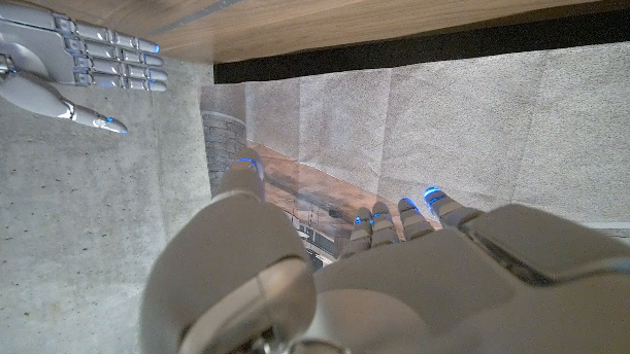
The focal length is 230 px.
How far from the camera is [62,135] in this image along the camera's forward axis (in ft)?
2.17

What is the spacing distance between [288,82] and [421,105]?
34.1 cm

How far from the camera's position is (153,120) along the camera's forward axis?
2.675ft

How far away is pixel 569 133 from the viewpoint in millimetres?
302

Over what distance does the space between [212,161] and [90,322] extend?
0.65 metres

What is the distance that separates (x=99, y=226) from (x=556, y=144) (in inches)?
45.05

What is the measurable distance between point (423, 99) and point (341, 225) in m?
0.31

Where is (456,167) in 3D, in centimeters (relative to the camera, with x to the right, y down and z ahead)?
(24.5, -1.5, 38.9)

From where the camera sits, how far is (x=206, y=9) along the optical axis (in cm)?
42.9

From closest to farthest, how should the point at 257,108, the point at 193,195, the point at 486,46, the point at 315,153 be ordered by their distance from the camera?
1. the point at 486,46
2. the point at 315,153
3. the point at 257,108
4. the point at 193,195

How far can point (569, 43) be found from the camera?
31.1 cm

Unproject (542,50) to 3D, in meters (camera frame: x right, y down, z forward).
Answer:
(0.327, -0.166, 0.325)

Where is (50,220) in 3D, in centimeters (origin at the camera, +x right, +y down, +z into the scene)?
(-75.0, 11.6, 66.8)

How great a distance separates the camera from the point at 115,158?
2.492ft

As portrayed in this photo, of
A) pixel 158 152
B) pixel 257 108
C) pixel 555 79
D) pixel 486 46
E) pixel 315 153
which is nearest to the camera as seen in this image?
pixel 555 79

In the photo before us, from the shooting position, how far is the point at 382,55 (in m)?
0.48

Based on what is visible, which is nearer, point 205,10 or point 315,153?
point 205,10

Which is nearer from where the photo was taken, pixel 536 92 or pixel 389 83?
pixel 536 92

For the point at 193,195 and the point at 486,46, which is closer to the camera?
the point at 486,46

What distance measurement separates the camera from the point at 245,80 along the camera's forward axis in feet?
2.49

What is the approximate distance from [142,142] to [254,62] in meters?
0.46

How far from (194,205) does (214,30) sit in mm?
669

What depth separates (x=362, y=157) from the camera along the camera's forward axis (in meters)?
0.50
